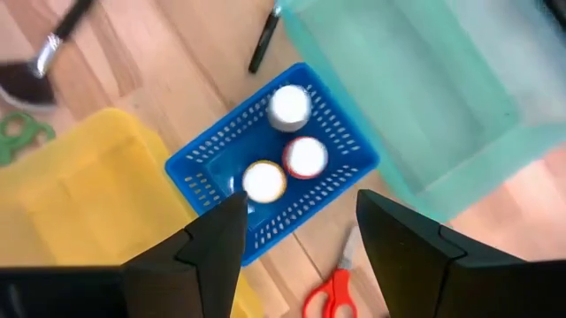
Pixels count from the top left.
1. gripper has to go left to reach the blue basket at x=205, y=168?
Yes.
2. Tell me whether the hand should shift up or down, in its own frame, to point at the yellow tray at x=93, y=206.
down
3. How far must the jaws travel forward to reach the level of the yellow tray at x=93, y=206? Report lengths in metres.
0.166
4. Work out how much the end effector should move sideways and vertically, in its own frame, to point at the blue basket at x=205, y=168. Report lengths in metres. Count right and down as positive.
(-0.090, 0.060)
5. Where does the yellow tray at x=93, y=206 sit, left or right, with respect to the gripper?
left
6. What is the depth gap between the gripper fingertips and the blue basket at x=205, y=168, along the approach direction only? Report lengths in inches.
7.1
